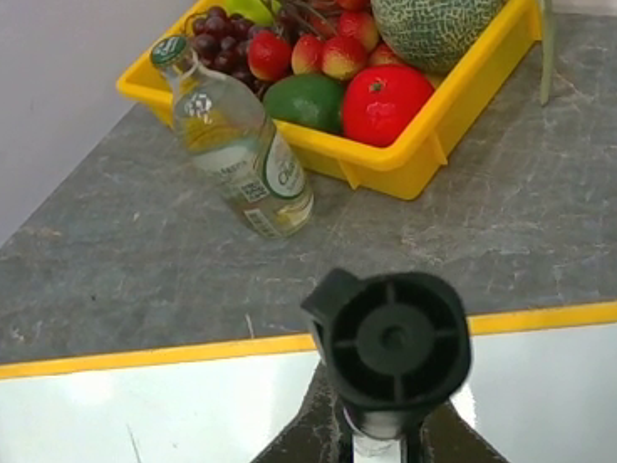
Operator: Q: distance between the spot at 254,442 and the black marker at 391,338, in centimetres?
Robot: 16.8
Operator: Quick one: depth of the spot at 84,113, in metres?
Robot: 0.828
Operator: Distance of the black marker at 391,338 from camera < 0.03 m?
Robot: No
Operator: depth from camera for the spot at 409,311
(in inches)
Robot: 2.7
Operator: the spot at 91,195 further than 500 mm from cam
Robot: Yes
